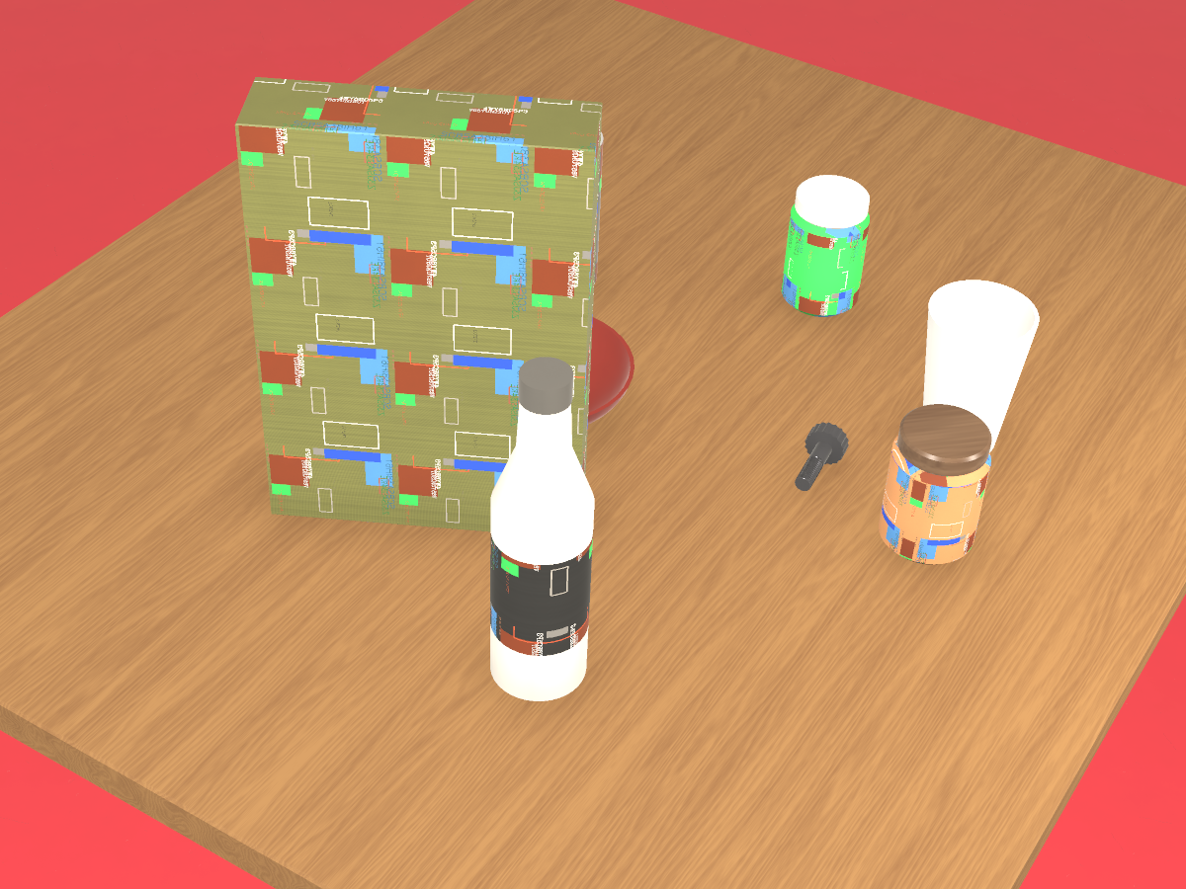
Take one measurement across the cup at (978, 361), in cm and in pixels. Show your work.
True size: about 6.6 cm
Edge pixels: (926, 343), (1018, 376)
Size in the image = sqrt((1018 - 926)^2 + (376 - 343)^2) = 98 px
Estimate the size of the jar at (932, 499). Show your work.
True size: about 10.6 cm
Edge pixels: (920, 562), (951, 405)
Size in the image = sqrt((951 - 920)^2 + (562 - 405)^2) = 160 px
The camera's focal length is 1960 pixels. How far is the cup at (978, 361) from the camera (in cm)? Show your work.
Depth = focal length * true size / size in the image = 1960 * 6.6 / 98 = 132.0 cm
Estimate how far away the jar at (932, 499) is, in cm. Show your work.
Depth = focal length * true size / size in the image = 1960 * 10.6 / 160 = 129.8 cm
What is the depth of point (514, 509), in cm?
110.6
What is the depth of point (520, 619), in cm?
115.3
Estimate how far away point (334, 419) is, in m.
1.257
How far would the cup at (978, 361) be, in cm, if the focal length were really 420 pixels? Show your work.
Depth = focal length * true size / size in the image = 420 * 6.6 / 98 = 28.3 cm
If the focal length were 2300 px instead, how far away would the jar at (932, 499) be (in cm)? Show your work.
Depth = focal length * true size / size in the image = 2300 * 10.6 / 160 = 152.4 cm
